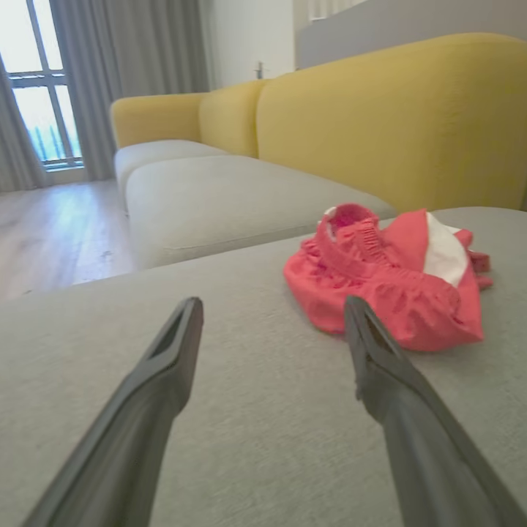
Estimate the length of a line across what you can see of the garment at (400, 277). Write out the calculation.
True span ≈ 16.3 cm
Opposite edges: (288, 260), (479, 289)
Span in the image = √((479 − 288)² + (289 − 260)²) = 193 px
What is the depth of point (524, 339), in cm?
27.5
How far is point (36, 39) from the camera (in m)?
2.98
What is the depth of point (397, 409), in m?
0.07
